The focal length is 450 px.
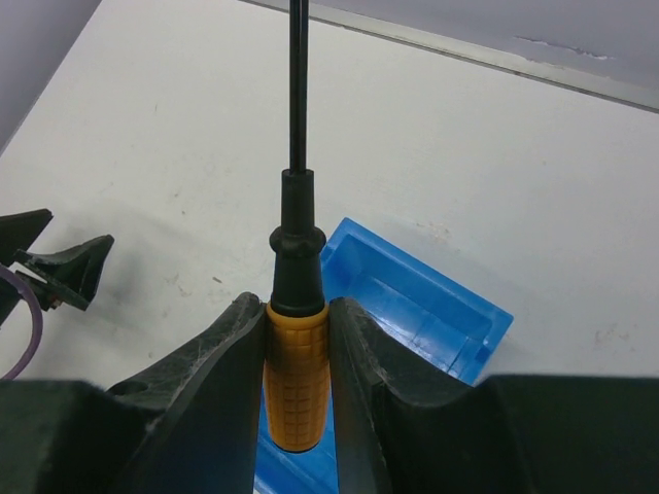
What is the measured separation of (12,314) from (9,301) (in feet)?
0.551

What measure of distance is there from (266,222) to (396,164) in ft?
0.527

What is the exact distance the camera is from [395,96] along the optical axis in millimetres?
524

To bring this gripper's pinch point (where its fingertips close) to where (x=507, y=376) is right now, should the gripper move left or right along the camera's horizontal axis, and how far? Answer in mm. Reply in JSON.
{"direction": "right", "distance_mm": 25}

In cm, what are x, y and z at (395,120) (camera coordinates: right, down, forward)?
(7.6, -14.5, 51.6)

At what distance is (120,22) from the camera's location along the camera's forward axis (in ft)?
2.079

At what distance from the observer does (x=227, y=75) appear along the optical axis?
0.574 metres

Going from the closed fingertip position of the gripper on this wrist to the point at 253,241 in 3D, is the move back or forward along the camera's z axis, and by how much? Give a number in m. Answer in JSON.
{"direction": "forward", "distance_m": 0.355}

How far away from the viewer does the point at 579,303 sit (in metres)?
0.432

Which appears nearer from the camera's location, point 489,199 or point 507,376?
point 507,376

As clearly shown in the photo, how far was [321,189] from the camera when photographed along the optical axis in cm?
50.7

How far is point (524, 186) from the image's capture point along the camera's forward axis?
471 mm

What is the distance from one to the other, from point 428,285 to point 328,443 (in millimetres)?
191

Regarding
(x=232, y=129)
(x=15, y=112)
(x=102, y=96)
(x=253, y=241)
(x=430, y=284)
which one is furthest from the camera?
(x=15, y=112)

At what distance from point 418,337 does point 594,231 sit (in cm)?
20.1

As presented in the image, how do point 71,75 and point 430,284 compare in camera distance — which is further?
point 71,75

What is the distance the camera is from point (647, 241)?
17.22 inches

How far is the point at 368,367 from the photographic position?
84 mm

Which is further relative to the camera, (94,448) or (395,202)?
(395,202)

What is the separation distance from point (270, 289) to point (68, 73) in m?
0.454

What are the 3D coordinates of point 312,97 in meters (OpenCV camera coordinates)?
(-0.021, -0.182, 0.542)

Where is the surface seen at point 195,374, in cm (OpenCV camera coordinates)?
(-2.4, 2.3, 7.8)

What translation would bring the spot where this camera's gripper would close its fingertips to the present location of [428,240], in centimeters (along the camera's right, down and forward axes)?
(11.4, -2.5, 32.3)

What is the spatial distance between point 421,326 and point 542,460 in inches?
16.82

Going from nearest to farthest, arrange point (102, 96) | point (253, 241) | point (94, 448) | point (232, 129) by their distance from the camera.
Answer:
point (94, 448) < point (253, 241) < point (232, 129) < point (102, 96)

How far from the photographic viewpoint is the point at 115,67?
0.611 metres

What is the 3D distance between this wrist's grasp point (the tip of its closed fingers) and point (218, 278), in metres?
0.368
